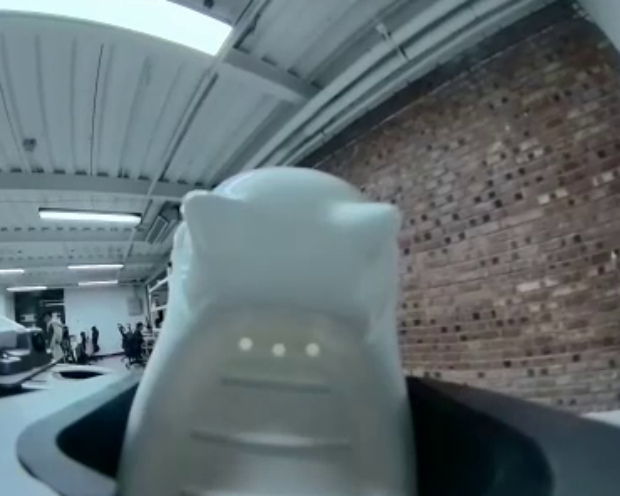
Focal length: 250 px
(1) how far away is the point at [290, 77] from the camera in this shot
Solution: 164.4 centimeters.
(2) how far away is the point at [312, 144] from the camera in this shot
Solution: 209.7 centimeters.
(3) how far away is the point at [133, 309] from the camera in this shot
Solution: 473.3 centimeters.
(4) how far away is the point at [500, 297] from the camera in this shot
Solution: 123.6 centimeters.
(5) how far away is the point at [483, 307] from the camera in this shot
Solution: 129.7 centimeters.
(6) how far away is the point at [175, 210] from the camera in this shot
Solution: 311.0 centimeters.
